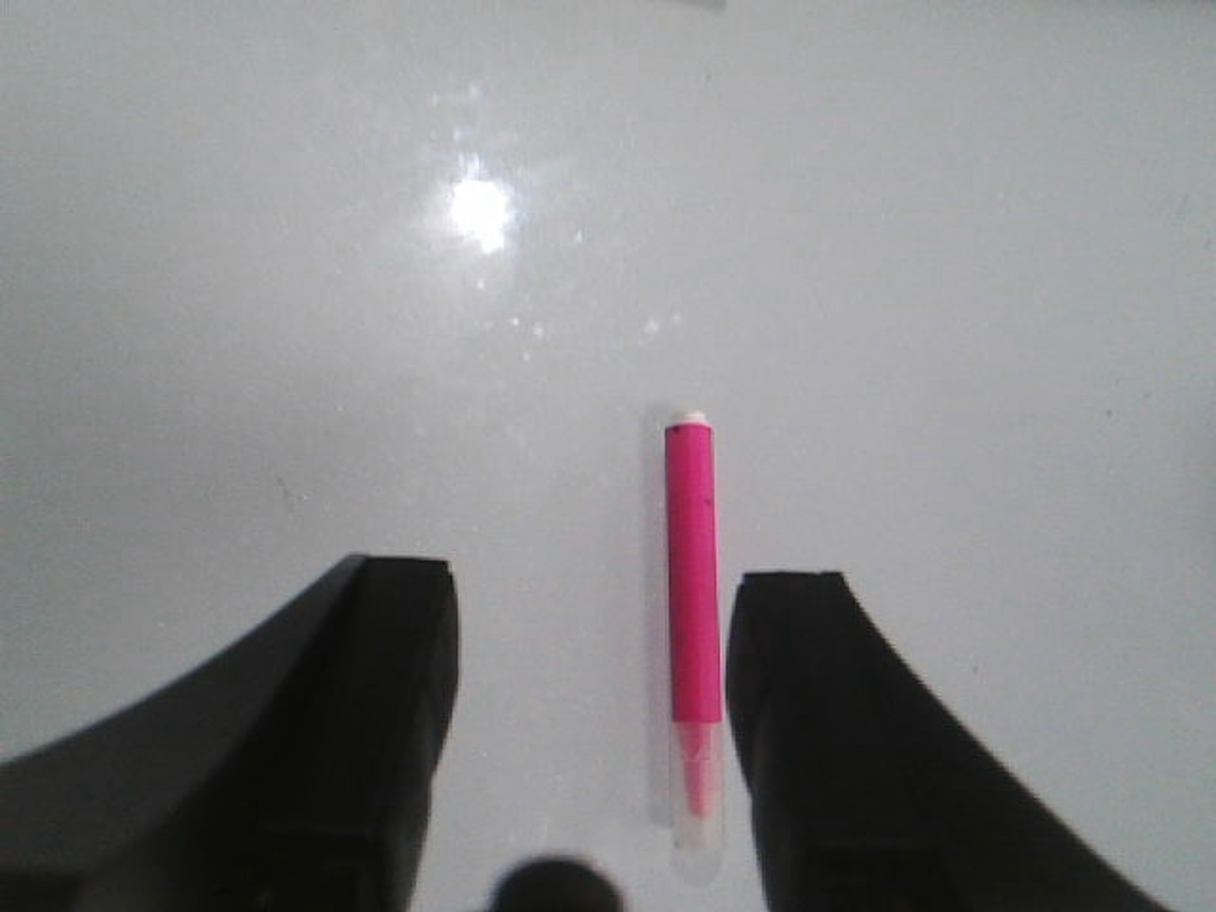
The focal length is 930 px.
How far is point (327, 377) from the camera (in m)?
0.307
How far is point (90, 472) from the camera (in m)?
0.292
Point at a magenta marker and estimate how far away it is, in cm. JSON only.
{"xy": [690, 436], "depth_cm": 29.7}
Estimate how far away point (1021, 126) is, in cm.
35.9
